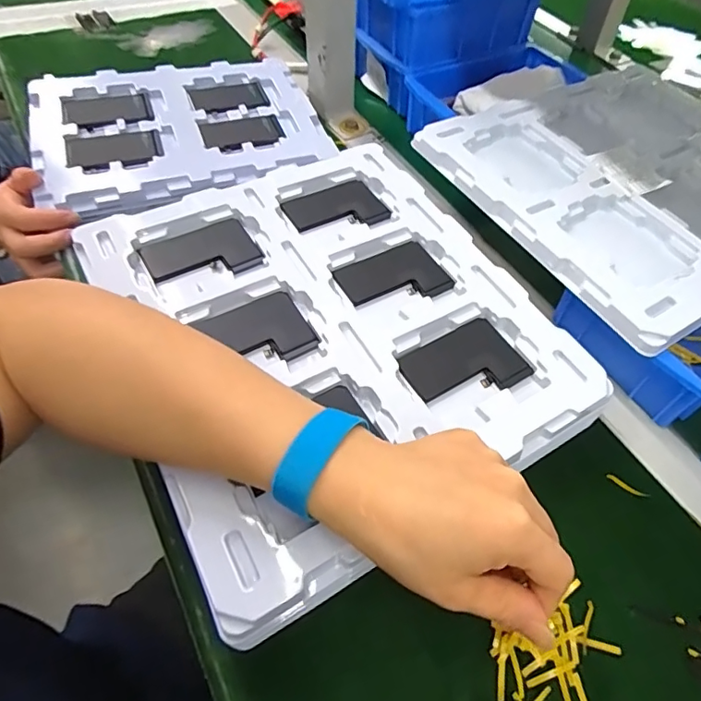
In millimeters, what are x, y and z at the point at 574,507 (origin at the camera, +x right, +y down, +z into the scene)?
(149, 103, 336)

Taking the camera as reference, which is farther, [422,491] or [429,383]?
[429,383]

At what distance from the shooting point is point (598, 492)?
34.4cm

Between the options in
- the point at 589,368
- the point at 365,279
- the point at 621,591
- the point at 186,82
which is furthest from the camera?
the point at 186,82

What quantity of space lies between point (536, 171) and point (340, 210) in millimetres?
178

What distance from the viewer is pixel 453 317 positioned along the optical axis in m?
0.376

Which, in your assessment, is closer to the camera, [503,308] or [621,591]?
[621,591]

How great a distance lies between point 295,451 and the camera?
0.815 feet

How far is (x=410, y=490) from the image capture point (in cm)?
24.0

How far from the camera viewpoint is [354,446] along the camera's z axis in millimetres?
255

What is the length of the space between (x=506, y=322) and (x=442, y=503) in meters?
0.182

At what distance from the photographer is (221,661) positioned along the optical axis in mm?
288

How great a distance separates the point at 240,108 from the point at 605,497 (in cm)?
50.4

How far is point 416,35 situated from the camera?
20.61 inches

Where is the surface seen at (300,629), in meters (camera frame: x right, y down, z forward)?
(-0.027, 0.154, 0.298)

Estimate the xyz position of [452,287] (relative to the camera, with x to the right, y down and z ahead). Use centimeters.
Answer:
(8.1, -5.0, 39.6)

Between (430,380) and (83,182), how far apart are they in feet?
1.171

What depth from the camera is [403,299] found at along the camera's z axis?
39.1cm

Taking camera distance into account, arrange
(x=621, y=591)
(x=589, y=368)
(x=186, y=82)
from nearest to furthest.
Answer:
1. (x=621, y=591)
2. (x=589, y=368)
3. (x=186, y=82)

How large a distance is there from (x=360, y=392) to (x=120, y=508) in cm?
93.5

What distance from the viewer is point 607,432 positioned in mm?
372

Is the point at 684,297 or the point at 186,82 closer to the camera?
the point at 684,297

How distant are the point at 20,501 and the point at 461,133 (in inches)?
42.72
